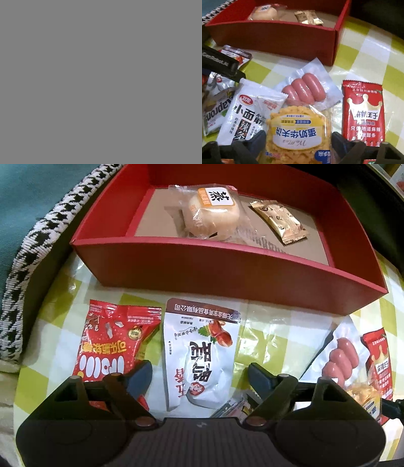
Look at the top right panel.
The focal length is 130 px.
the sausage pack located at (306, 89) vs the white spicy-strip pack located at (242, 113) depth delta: 2.7 centimetres
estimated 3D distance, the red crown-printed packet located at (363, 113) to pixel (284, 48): 15.5 centimetres
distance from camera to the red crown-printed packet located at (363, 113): 15.5 centimetres
